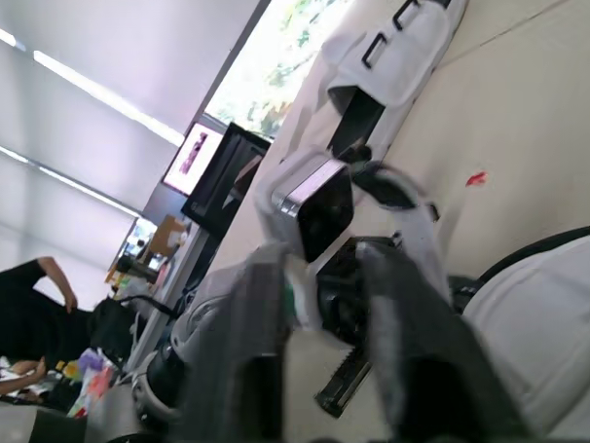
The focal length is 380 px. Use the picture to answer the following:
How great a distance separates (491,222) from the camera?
0.21m

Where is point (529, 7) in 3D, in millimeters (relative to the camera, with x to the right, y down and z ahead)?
(172, -158, 278)

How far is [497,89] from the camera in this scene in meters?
0.26

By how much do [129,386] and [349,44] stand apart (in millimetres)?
435

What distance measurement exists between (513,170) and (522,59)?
0.10 metres

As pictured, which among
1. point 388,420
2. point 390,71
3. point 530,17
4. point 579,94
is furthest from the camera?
point 390,71

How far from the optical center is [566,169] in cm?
18.6

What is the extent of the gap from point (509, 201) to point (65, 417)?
0.38 m

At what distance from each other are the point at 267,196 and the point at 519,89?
0.612 ft

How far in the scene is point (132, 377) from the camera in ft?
1.07

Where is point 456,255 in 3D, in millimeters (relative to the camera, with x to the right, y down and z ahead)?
(94, 20, 221)

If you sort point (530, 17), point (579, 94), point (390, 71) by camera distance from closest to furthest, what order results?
point (579, 94) < point (530, 17) < point (390, 71)

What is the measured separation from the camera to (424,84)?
36.0 centimetres

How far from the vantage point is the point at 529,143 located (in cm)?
21.5

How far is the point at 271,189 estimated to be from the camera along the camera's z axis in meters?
0.17

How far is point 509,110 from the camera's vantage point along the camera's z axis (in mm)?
241

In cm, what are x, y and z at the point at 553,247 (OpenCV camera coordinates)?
(10.4, 1.1, 15.2)

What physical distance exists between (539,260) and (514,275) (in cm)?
1.1

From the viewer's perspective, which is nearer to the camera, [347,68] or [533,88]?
[533,88]

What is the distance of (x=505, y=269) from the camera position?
0.542 ft

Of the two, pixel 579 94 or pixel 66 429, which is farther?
pixel 66 429

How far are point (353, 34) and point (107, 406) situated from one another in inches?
18.71

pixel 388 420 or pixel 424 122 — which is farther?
pixel 424 122
